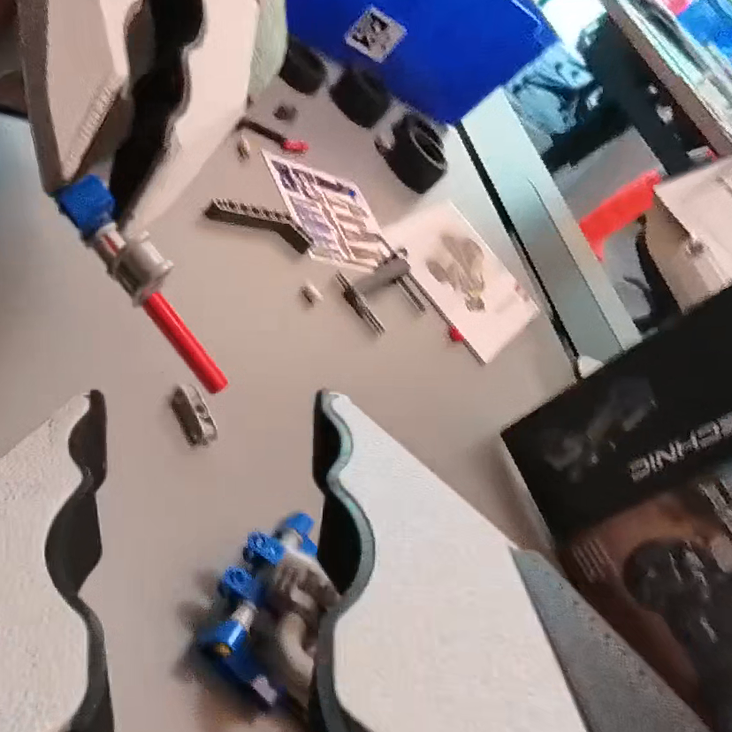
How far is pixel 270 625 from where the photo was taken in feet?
0.68

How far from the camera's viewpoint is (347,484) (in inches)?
4.11

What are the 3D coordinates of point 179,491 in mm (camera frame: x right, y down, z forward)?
(-66, 44, 236)

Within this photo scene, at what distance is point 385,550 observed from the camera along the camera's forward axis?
0.09m

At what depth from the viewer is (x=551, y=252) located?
2.312 ft

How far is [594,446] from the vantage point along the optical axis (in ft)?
1.27

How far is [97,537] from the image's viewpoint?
4.30 inches

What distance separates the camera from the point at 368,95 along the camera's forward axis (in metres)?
0.55

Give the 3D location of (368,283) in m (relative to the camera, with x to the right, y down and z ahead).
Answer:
(-0.004, -0.041, 0.404)

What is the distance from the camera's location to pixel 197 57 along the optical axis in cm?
17.4

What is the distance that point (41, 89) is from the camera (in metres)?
0.14
